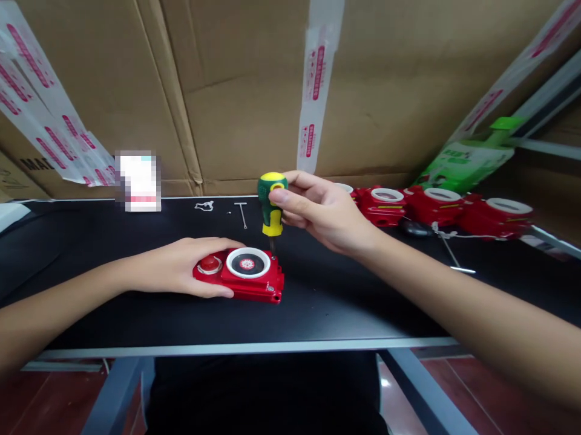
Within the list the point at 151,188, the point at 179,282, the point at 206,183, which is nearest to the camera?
the point at 179,282

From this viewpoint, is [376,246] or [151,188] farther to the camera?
[151,188]

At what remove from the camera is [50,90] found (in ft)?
0.71

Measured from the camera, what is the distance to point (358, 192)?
1.535 feet

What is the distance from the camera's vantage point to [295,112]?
365mm

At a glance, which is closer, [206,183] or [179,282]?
[179,282]

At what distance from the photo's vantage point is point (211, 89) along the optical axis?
0.967ft

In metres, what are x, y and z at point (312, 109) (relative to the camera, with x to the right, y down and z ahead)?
(0.036, -0.264, 0.372)

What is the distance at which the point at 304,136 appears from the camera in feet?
1.34

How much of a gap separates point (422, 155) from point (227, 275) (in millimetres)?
568

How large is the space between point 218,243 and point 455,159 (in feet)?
1.68

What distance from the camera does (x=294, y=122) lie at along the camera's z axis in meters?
0.38

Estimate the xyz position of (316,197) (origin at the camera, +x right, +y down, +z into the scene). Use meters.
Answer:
(0.025, -0.029, 0.221)

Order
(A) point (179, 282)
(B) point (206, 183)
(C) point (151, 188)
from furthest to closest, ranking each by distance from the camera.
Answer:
(B) point (206, 183) > (C) point (151, 188) > (A) point (179, 282)

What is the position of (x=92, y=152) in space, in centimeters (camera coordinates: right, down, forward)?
(-40.5, -18.2, 30.1)

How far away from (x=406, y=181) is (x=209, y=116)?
53.3 centimetres

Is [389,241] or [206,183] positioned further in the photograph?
[206,183]

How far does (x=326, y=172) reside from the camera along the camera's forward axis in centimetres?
48.8

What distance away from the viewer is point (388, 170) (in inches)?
21.34

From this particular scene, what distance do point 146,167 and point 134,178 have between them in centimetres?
4.4

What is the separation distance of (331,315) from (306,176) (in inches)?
9.12

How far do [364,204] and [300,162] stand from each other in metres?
0.18

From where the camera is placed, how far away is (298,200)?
0.569 ft
